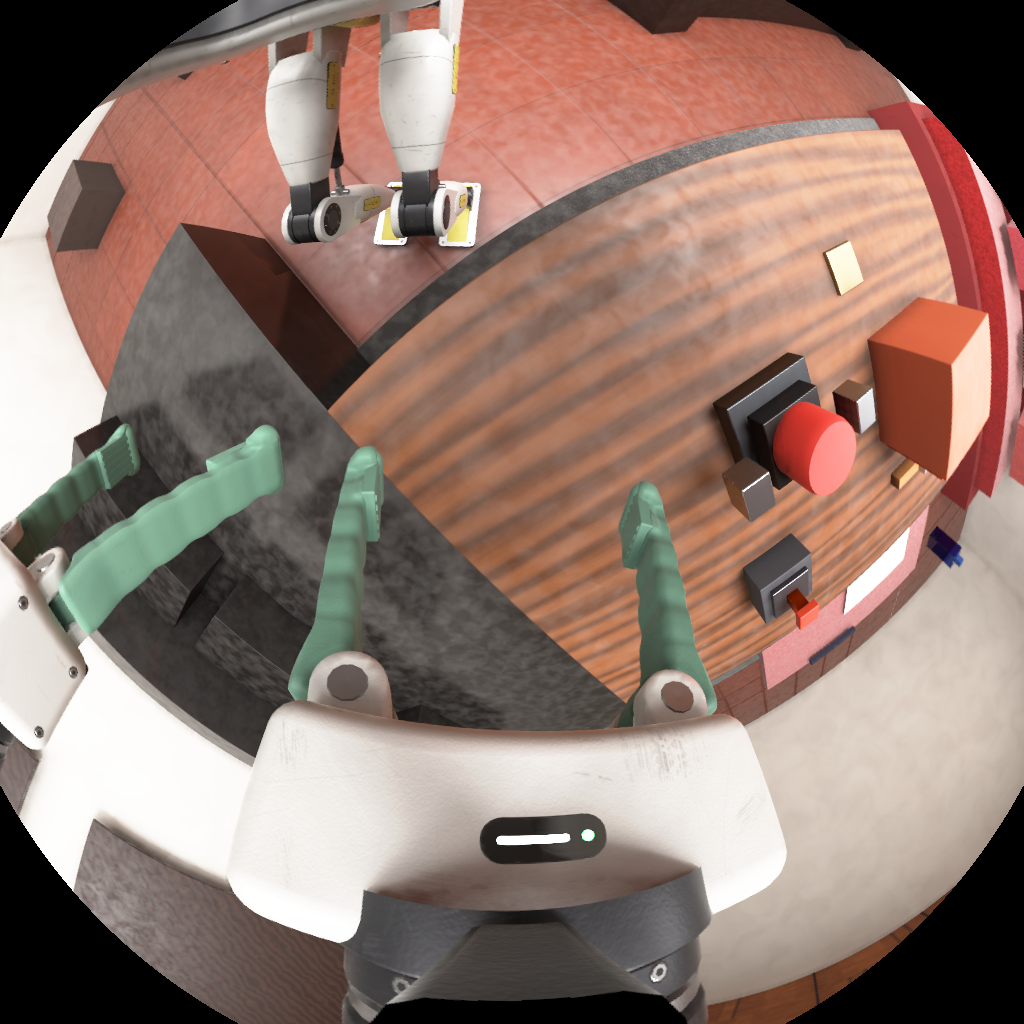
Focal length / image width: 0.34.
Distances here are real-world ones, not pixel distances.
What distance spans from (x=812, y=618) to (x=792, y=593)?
0.051 meters

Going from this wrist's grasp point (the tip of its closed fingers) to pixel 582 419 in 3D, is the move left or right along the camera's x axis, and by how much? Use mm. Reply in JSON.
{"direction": "right", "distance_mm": 72}

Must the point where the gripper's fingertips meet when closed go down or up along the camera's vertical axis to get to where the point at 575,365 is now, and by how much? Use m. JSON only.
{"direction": "up", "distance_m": 0.127}

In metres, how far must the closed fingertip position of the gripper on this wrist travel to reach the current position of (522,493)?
0.198

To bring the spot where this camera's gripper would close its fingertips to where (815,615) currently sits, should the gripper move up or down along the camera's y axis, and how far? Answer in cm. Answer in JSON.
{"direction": "down", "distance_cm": 15.8}

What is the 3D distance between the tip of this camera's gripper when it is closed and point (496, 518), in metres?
0.213

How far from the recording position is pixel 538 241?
0.247 meters

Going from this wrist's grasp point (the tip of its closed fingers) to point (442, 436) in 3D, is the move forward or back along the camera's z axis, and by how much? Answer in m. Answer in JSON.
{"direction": "forward", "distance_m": 0.163}

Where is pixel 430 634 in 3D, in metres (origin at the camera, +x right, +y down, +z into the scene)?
(-0.249, 0.375, 1.006)

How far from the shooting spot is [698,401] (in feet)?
1.060

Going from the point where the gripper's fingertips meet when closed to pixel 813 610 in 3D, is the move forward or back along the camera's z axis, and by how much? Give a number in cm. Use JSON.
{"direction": "forward", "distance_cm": 16.5}

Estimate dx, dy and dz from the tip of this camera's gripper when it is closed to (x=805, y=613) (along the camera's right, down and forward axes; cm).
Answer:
(40.4, 15.0, 16.9)

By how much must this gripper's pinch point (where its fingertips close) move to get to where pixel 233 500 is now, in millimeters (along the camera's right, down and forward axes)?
(-117, 6, -60)

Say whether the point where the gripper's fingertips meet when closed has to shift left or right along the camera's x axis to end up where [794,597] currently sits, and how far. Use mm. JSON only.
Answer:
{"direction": "right", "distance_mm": 410}

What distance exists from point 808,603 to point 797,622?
33 mm

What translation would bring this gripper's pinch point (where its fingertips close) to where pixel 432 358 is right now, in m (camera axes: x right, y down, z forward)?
(-0.072, -0.132, 0.124)

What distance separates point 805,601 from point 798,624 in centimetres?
3.4

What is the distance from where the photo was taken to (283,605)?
954 millimetres

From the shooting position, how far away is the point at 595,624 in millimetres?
481

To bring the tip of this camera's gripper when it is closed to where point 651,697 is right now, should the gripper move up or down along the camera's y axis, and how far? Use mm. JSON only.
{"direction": "down", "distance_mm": 55}
